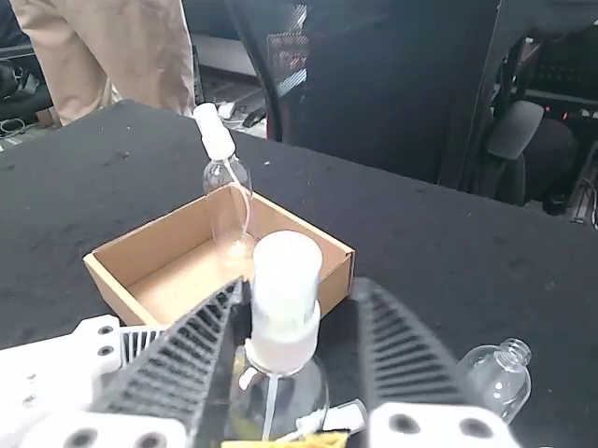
Depth to the spot at (271,376), please. The spot at (271,376) sits about 0.126 meters away.
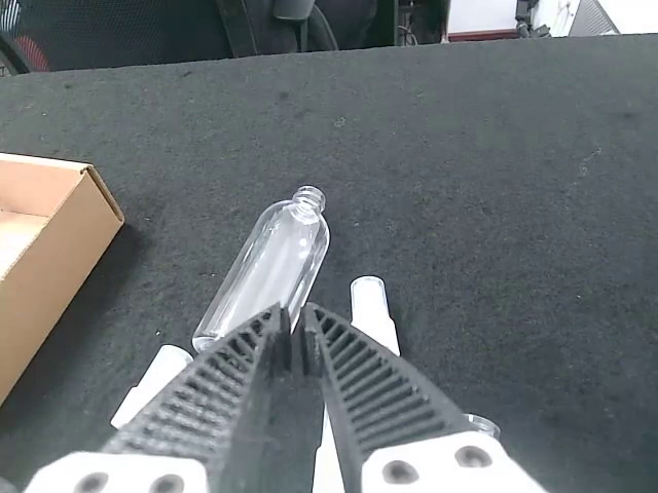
Depth to the spot at (138,451), please. The spot at (138,451) sits about 0.082 meters away.
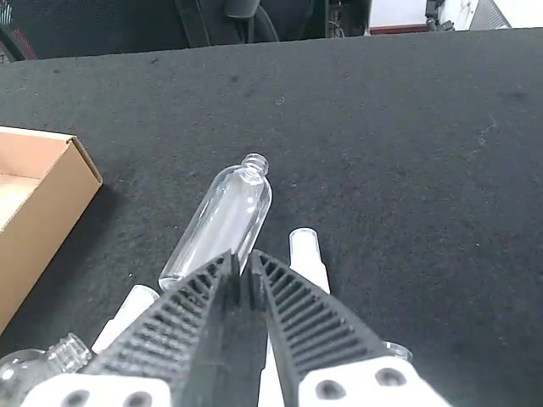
Depth to the spot at (351,233), please. The spot at (351,233) sits about 0.243 meters away.
